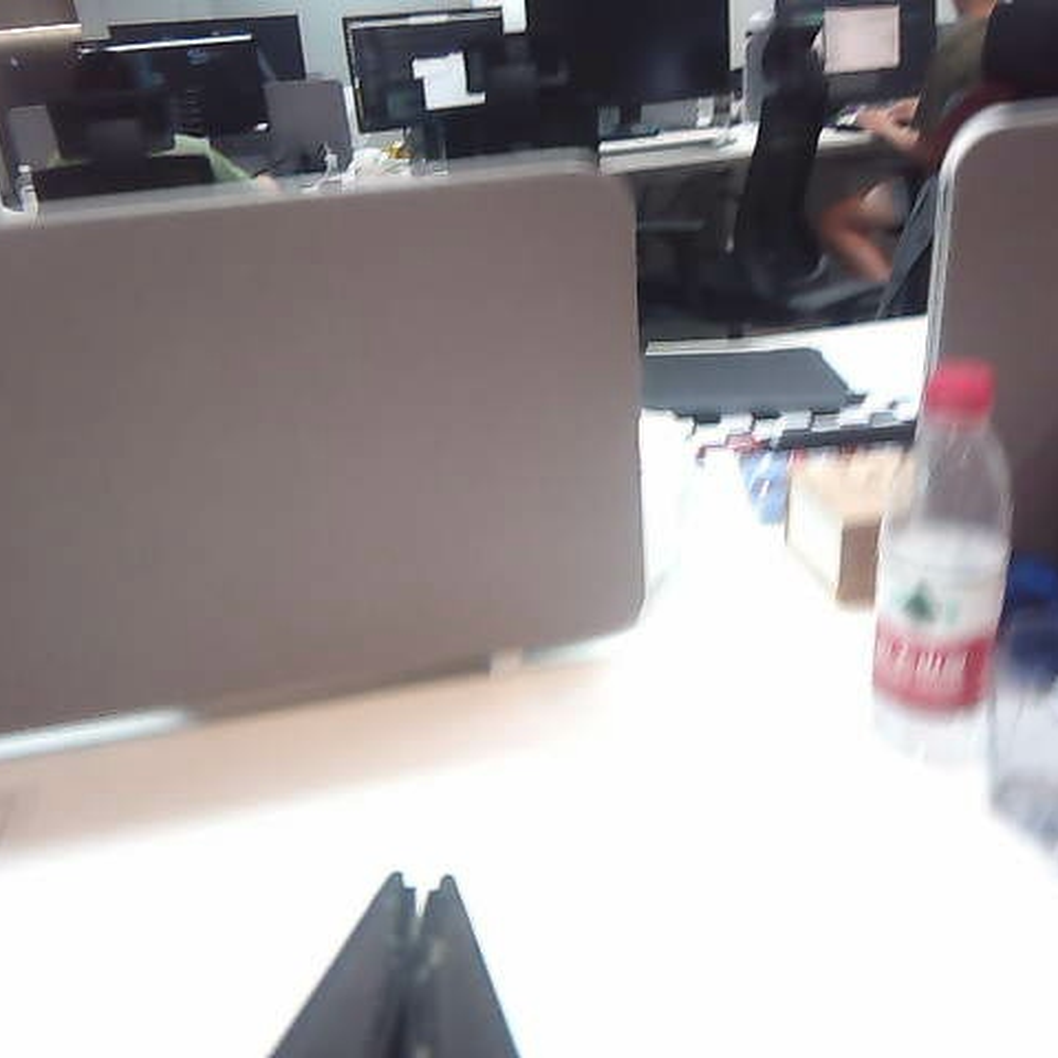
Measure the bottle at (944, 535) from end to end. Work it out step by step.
Physical size ~ 23.4 cm
Endpoints: (930, 756), (956, 360)
Size in the image = sqrt((956 - 930)**2 + (756 - 360)**2) = 397 px
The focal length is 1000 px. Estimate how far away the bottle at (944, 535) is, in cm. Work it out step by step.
Depth = focal length * physical size / size in the image = 1000 * 23.4 / 397 = 58.9 cm
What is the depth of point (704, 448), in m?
1.100
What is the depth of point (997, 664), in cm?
55.6
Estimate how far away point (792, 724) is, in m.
0.645
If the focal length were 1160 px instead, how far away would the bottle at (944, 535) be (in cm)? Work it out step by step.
Depth = focal length * physical size / size in the image = 1160 * 23.4 / 397 = 68.4 cm
